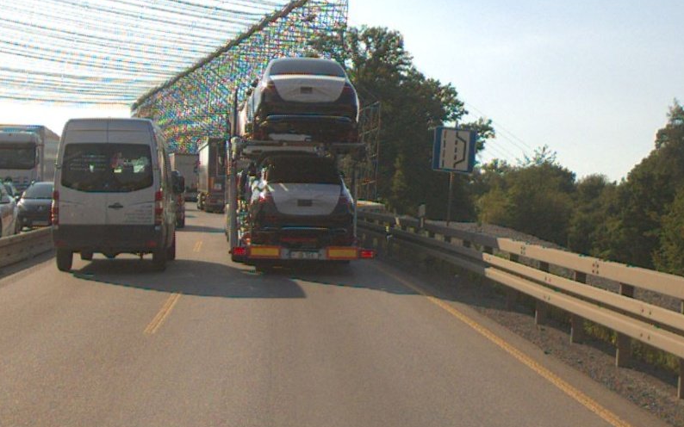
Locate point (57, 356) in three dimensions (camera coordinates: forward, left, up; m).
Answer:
(12.54, 2.57, -1.23)

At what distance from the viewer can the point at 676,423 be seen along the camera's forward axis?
9.46 meters

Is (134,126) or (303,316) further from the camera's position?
(134,126)

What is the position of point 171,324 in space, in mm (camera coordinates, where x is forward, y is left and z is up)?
(15374, 1877, -1177)

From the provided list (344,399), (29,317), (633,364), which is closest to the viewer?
(344,399)

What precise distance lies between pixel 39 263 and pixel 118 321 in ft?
37.1

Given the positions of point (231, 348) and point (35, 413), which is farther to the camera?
point (231, 348)

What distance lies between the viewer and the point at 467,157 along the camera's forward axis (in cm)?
2720

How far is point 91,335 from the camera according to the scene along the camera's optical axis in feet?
47.2

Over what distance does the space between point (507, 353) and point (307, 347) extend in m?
1.94

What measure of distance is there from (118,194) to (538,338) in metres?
10.7

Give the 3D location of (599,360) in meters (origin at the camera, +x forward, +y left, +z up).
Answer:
(13.26, -2.44, -1.33)

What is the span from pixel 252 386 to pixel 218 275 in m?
13.2

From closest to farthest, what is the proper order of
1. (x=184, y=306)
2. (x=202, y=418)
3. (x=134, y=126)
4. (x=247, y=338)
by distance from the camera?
(x=202, y=418)
(x=247, y=338)
(x=184, y=306)
(x=134, y=126)

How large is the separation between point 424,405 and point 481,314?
763cm

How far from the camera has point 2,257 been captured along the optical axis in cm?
2495

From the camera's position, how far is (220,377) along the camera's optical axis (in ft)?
37.0

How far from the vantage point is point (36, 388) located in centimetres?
1055

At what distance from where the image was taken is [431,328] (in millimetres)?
15561

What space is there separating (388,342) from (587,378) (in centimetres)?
294

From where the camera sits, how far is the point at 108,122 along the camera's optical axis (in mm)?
23723

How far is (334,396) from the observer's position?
10.4 m

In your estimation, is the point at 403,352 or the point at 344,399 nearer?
the point at 344,399
